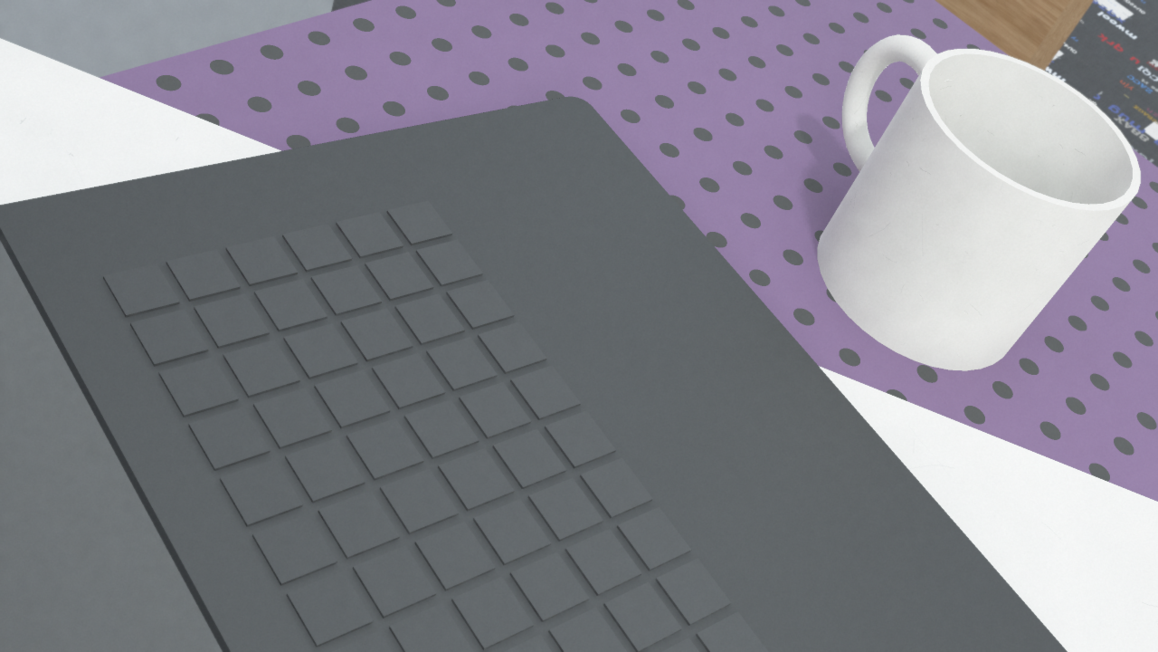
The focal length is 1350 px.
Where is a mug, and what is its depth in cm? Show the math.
Location: (958, 221)
Endpoints: (845, 313), (1043, 70)
Span in the image = √((1043 - 845)² + (313 - 70)²) = 313 px
Actual span ≈ 11.6 cm
Depth = focal length · actual span / span in the image = 1350 · 11.6 / 313 = 50.0 cm
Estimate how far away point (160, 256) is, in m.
0.399
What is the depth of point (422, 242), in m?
0.438
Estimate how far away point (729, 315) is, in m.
0.461
